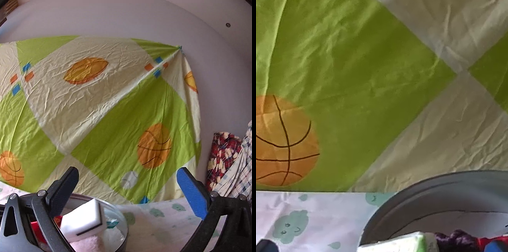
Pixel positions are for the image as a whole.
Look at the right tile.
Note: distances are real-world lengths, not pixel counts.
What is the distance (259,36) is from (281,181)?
211mm

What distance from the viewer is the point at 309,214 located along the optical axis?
0.30m

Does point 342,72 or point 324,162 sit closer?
point 342,72

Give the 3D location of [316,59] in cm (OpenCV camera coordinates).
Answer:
(-7.3, -7.7, 26.7)

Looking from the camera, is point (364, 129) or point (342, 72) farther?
point (364, 129)

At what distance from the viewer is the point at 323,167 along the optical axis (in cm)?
33.4

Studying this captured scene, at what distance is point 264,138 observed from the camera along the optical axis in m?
0.30

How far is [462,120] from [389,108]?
0.10m

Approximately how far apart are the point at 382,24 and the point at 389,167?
194 mm

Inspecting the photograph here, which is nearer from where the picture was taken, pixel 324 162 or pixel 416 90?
pixel 416 90

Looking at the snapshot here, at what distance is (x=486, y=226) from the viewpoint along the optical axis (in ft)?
0.85

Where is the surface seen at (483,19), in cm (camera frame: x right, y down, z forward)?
(11.9, -13.3, 25.9)

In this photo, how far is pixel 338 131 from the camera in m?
0.31

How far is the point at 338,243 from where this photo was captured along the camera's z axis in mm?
247

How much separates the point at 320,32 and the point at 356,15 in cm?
4.4

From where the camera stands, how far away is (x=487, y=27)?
26.1 centimetres

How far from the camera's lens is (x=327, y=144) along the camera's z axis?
31.6cm
